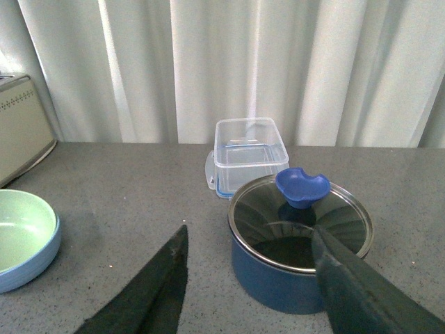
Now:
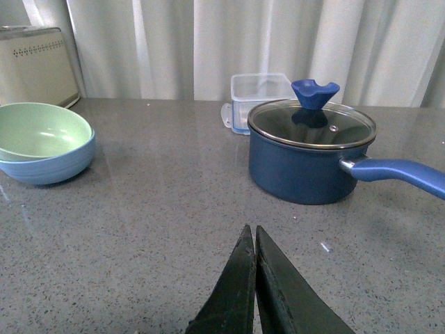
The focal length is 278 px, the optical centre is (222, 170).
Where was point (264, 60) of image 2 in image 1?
[251, 102]
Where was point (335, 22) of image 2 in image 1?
[326, 64]
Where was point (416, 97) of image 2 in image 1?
[414, 134]
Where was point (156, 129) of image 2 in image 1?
[134, 190]
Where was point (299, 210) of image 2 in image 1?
[286, 324]
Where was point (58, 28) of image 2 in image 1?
[27, 76]
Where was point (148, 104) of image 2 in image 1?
[129, 152]
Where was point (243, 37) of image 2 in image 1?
[227, 79]
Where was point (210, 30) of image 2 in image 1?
[191, 74]
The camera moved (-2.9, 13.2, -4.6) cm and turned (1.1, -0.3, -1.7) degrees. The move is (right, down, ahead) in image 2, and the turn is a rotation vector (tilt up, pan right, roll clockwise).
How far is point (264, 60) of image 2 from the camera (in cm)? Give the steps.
Same point in image 1: (251, 102)
Lens distortion: small
Without the rotation = (251, 102) rotated by (-1.1, 0.3, 1.7) degrees = (254, 108)
Disparity in y = 108 − 60 = 48 px
Pixels from centre = 108 − 170 = -62 px
Depth = (focal length × move down − pixels from centre × move ahead) ÷ disparity = (278 × 13.2 − (-62) × (-4.6)) ÷ 48 = (3669.6 − 285.2) ÷ 48 = 3384.4 ÷ 48 = 70.5 cm
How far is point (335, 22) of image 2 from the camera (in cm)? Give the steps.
Same point in image 1: (326, 64)
Lens distortion: small
Without the rotation = (326, 64) rotated by (-1.1, 0.3, 1.7) degrees = (330, 73)
Disparity in y = 73 − 22 = 51 px
Pixels from centre = 73 − 170 = -97 px
Depth = (focal length × move down − pixels from centre × move ahead) ÷ disparity = (278 × 13.2 − (-97) × (-4.6)) ÷ 51 = (3669.6 − 446.2) ÷ 51 = 3223.4 ÷ 51 = 63.2 cm
